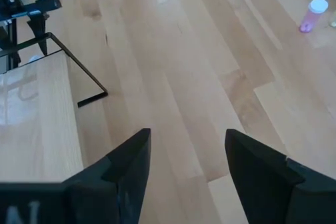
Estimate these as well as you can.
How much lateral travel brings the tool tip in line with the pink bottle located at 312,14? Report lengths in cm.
25 centimetres right
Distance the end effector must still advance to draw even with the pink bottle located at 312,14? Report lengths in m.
0.31 metres
